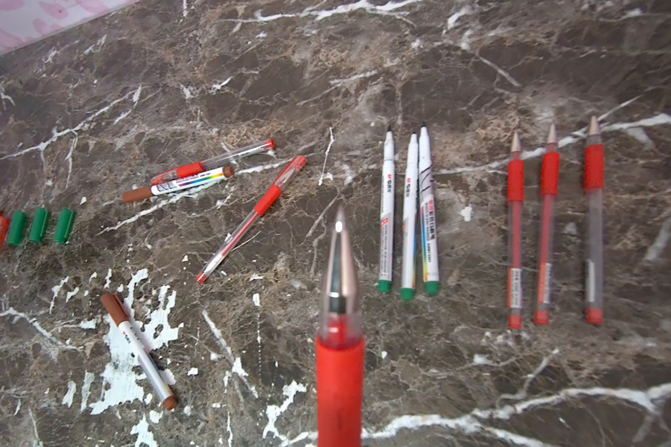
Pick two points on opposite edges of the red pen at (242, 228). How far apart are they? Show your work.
True size ≈ 14.9 cm
Endpoints: (198, 281), (304, 156)
Size in the image = √((304 - 198)² + (281 - 156)²) = 164 px
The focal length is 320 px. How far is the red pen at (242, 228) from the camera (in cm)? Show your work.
Distance from the camera = focal length · true size / size in the image = 320 · 14.9 / 164 = 29.1 cm
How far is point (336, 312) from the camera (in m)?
0.067
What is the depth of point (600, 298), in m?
0.202
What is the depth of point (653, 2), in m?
0.238
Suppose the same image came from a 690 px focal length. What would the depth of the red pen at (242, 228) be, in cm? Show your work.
Distance from the camera = focal length · true size / size in the image = 690 · 14.9 / 164 = 62.7 cm
